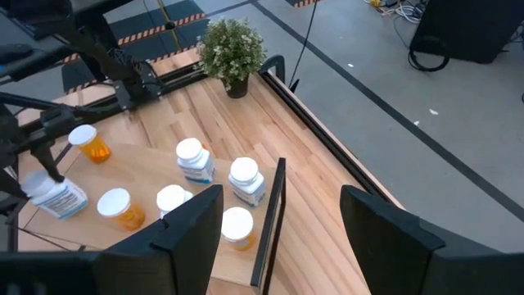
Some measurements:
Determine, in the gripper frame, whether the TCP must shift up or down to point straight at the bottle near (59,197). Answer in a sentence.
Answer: For pointing at the bottle near (59,197), the required vertical shift in the tool frame is down.
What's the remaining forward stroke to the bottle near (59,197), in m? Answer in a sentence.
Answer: The gripper's remaining advance to be level with the bottle near (59,197) is 0.253 meters.
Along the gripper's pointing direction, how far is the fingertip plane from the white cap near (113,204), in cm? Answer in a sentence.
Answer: Along where the gripper points, the separation between its tips and the white cap near (113,204) is 22.9 centimeters.
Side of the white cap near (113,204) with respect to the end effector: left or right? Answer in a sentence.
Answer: Compared with the jaws, the white cap near (113,204) is off to the left.
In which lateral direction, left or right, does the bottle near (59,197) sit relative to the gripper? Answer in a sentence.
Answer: The bottle near (59,197) is positioned to the gripper's left.
